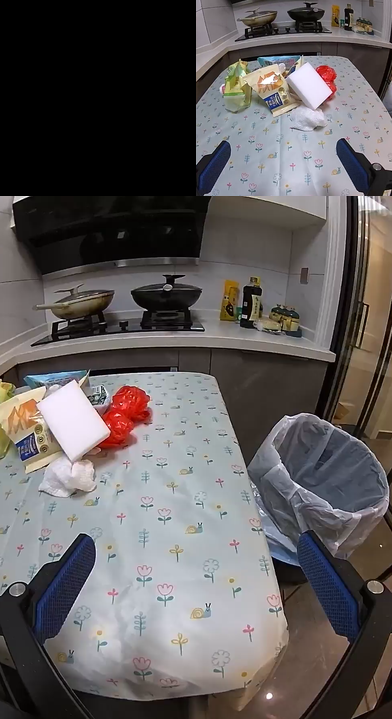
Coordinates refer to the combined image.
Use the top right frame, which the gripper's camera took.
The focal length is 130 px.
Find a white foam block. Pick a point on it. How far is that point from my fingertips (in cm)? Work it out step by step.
Where the fingertips would meet: at (282, 135), depth ≈ 13.1 cm
White foam block: at (308, 85), depth ≈ 29.8 cm
Ahead = object depth - fingertip depth = 29.8 - 13.1 = 16.7 cm
Right of the fingertips ≈ 6.1 cm
Down from the fingertips ≈ -7.3 cm
Distance = sqrt(ahead^2 + right^2 + down^2) = sqrt(16.7^2 + 6.1^2 + (-7.3)^2) = 19.2 cm
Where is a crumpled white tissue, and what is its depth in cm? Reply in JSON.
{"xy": [308, 120], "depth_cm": 28.4}
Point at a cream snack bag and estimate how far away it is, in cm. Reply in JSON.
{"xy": [276, 92], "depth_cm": 34.8}
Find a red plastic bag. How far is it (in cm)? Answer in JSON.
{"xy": [327, 77], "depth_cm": 36.9}
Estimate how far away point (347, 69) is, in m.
0.503
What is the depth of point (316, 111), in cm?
30.1
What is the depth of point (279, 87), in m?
0.345
